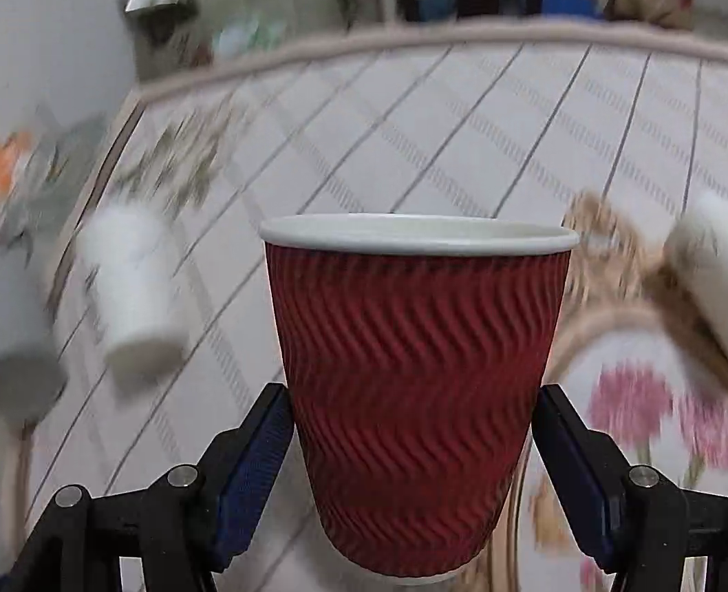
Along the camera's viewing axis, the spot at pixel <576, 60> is 284 mm out.
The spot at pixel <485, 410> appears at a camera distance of 82 mm.
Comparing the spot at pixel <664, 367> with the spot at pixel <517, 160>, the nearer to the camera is the spot at pixel <664, 367>.
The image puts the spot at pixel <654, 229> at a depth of 201 mm.
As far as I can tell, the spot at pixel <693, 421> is 152 mm from the camera.
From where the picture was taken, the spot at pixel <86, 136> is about 359 mm away.
